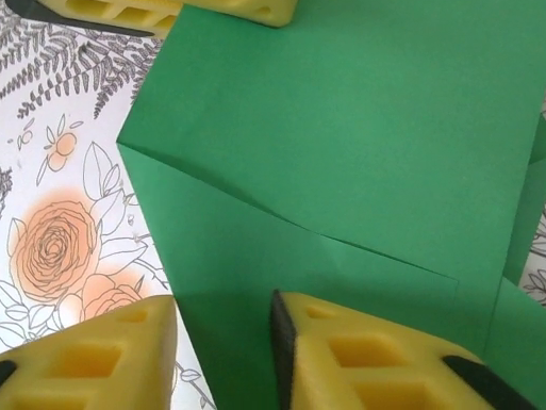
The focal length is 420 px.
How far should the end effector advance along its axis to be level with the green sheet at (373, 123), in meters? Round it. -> The green sheet at (373, 123): 0.03 meters.
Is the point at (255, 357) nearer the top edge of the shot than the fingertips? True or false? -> False.
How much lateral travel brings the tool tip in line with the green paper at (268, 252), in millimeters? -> That's 11 millimeters to the right.
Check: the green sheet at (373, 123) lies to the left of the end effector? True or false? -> False
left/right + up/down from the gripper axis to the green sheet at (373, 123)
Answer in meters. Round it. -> The gripper should go 0.04 meters to the right and 0.03 meters up.
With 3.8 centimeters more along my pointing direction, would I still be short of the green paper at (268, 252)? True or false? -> False
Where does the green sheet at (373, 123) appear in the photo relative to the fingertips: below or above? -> The green sheet at (373, 123) appears above the fingertips in the photo.
